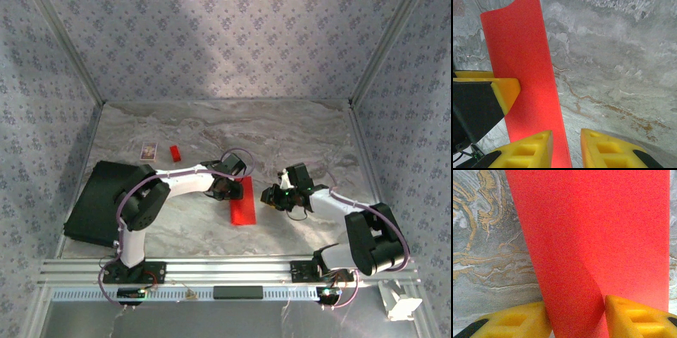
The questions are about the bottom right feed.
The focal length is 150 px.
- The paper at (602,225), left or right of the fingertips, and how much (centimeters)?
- right by 1.4 cm
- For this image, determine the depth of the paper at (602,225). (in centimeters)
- about 8.2 cm
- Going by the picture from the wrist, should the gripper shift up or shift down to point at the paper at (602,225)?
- up
